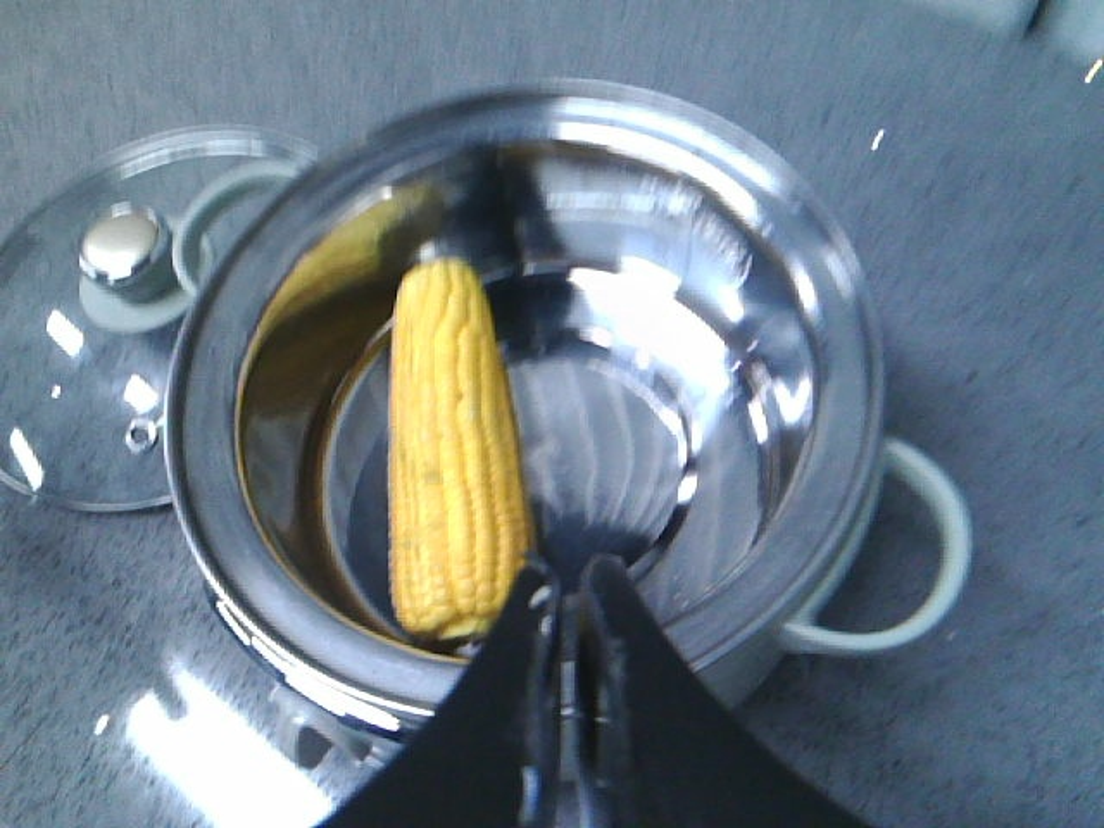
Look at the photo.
the corn near (x=461, y=530) distance from viewpoint - 29.6 cm.
width (the corn near (x=461, y=530)) - 4.8 cm.
